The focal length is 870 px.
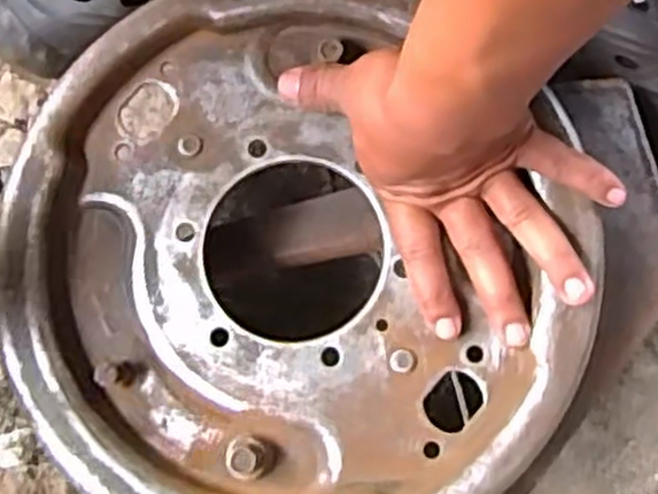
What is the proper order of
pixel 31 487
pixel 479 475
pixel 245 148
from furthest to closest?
pixel 31 487 > pixel 245 148 > pixel 479 475

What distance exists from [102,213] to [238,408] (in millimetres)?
124

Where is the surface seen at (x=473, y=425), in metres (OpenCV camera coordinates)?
(0.070, 0.086, 0.423)

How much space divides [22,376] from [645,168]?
33.6 centimetres

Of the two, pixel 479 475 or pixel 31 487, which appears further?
pixel 31 487

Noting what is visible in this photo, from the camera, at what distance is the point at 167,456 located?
17.38 inches

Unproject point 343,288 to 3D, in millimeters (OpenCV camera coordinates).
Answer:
(10, 26, 544)

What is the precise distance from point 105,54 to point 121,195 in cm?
7.6

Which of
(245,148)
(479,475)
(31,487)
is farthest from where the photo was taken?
(31,487)

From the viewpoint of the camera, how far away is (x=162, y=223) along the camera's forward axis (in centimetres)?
45.6

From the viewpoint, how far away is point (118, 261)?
1.510 feet

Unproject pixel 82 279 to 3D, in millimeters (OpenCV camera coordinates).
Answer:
(-127, 16, 461)

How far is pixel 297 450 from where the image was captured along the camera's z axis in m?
0.43

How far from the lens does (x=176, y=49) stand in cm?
46.5

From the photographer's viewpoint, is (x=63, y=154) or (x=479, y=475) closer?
(x=479, y=475)

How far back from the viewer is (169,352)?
1.466ft

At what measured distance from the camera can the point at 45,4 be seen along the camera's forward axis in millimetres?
522

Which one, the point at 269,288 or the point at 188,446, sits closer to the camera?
the point at 188,446

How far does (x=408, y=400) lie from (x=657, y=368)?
7.16 inches

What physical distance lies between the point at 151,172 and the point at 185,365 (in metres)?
0.10

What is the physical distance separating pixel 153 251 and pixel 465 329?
0.540 ft

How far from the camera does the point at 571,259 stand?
1.328 feet

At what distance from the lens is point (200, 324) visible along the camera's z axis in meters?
0.45
